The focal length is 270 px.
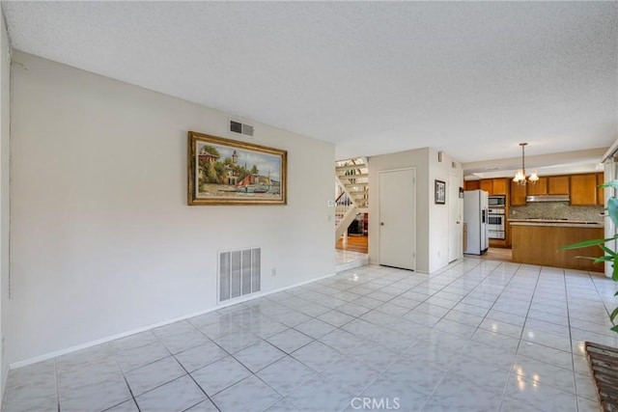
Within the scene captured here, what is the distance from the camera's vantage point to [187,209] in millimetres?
2986

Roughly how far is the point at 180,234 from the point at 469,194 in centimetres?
747

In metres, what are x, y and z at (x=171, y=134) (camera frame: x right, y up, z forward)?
(-1.47, 0.77, 2.87)

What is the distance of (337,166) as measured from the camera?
729 cm

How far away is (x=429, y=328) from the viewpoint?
2.72 meters

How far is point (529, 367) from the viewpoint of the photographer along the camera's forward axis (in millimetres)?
2084

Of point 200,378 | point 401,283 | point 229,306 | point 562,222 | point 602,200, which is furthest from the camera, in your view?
point 602,200

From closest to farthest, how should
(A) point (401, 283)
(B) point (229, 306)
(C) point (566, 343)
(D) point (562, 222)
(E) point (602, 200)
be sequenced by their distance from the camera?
(C) point (566, 343) < (B) point (229, 306) < (A) point (401, 283) < (D) point (562, 222) < (E) point (602, 200)

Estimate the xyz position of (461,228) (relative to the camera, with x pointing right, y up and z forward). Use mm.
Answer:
(3794, -554, 6695)

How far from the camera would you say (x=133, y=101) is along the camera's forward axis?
2.62m

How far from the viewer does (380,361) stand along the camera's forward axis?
2148 mm

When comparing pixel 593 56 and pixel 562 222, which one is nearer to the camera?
pixel 593 56

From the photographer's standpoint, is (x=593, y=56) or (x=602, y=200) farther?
(x=602, y=200)

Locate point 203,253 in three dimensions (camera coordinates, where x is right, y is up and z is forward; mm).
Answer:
(-1233, -552, 3129)

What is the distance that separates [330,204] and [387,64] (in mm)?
2917

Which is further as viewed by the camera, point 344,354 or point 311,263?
point 311,263

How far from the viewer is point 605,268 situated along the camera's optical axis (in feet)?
16.3

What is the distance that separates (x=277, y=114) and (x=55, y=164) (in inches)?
87.5

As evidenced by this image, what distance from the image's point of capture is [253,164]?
3.56 meters

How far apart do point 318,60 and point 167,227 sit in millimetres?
2202

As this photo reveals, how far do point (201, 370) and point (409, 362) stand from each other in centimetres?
162

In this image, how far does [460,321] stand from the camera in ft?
9.50

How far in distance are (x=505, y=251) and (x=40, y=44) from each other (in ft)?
33.1
